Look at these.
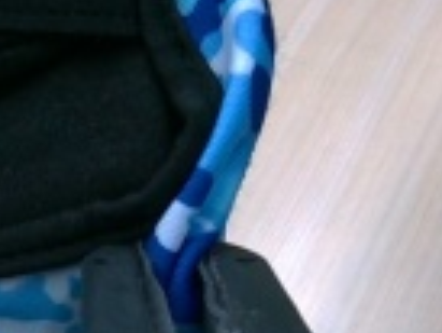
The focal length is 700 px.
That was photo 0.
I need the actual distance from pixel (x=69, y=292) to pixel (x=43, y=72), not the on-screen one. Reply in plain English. distance from pixel (x=69, y=292) to pixel (x=43, y=72) is roughly 3.2 cm
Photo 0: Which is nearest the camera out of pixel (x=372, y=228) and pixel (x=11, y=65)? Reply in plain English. Comparing pixel (x=372, y=228) and pixel (x=11, y=65), the smaller distance from the camera belongs to pixel (x=11, y=65).
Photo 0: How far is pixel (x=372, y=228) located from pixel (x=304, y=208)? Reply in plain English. Pixel (x=304, y=208) lies at a distance from pixel (x=372, y=228) of about 2.9 cm.
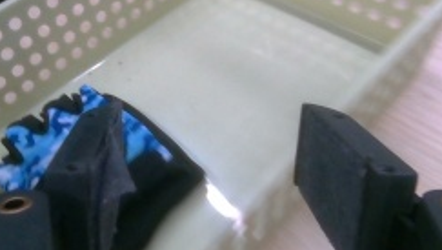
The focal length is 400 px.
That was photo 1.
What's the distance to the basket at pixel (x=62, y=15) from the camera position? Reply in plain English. From the lens, the basket at pixel (x=62, y=15) is about 27.2 cm away.
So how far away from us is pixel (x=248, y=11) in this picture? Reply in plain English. The depth at pixel (x=248, y=11) is 34.2 cm.
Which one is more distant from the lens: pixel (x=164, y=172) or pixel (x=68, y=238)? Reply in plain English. Of pixel (x=164, y=172) and pixel (x=68, y=238), the more distant from the viewpoint is pixel (x=164, y=172).
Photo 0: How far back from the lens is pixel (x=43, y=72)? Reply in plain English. The camera is separated from pixel (x=43, y=72) by 9.8 cm.
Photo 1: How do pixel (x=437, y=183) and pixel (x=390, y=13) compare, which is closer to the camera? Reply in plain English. In the depth comparison of pixel (x=437, y=183) and pixel (x=390, y=13), the closer one is pixel (x=437, y=183).
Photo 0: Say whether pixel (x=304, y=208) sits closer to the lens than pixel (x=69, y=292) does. No
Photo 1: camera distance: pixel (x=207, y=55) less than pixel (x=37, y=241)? No
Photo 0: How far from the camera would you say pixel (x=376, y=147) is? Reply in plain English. In camera coordinates, pixel (x=376, y=147) has a depth of 32.4 cm.
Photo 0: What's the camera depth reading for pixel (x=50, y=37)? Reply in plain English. Pixel (x=50, y=37) lies at roughly 9.5 cm from the camera.
